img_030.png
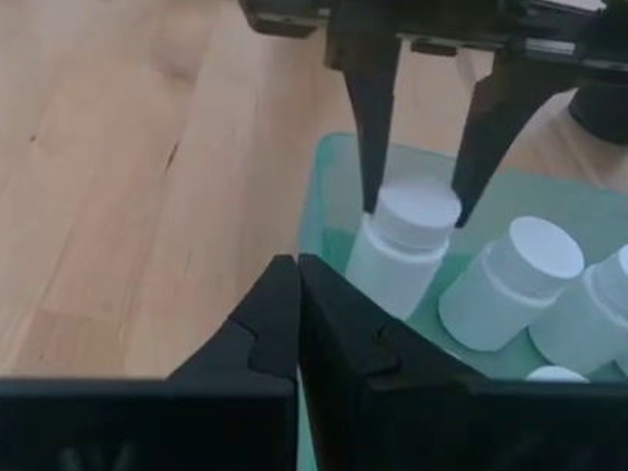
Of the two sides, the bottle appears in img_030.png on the right.
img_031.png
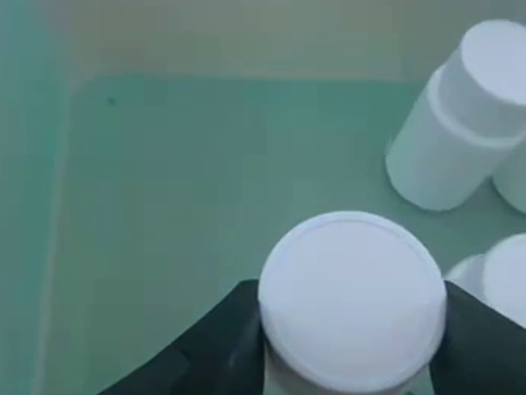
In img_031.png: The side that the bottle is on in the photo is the right.
